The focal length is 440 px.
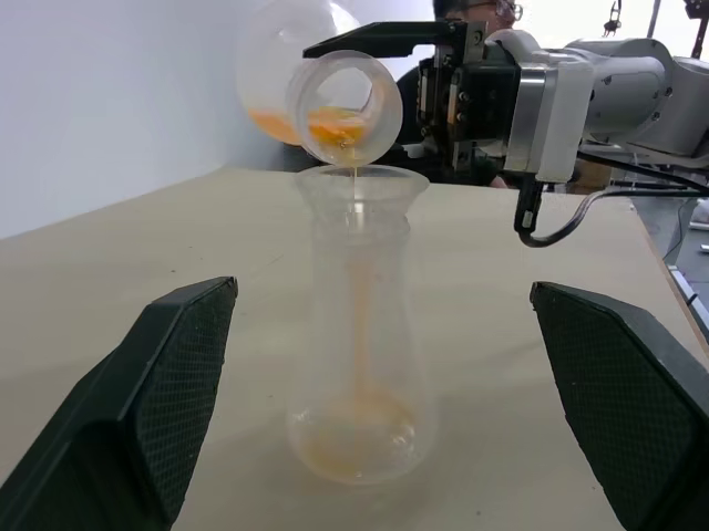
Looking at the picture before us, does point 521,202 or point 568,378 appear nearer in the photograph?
point 568,378

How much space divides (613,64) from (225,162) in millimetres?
746

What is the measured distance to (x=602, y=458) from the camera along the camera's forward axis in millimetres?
74

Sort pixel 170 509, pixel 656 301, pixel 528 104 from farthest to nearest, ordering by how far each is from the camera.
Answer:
1. pixel 656 301
2. pixel 528 104
3. pixel 170 509

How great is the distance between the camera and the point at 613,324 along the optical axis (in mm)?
73

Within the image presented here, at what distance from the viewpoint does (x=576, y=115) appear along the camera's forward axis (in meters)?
0.207

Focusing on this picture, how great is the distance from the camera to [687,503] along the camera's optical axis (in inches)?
2.39

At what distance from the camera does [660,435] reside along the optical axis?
0.062 metres

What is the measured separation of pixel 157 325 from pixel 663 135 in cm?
29.9

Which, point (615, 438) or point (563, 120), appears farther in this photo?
point (563, 120)

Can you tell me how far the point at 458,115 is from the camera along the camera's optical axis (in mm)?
211

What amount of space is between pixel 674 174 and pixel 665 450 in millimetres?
305

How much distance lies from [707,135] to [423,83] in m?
0.170

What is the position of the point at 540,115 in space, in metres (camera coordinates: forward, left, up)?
(0.209, -0.089, 0.073)

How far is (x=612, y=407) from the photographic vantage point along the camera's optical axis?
7.2 centimetres

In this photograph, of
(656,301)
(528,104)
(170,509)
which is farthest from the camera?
(656,301)

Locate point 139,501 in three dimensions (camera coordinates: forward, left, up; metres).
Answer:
(0.063, 0.031, -0.034)

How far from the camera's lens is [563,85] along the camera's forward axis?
0.660 ft

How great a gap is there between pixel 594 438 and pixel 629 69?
243 millimetres

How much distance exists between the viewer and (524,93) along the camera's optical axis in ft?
0.673

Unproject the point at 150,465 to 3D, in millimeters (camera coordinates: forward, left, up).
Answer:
(61, 29, -28)

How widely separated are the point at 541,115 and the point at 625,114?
0.261ft

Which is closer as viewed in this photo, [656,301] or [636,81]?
[636,81]
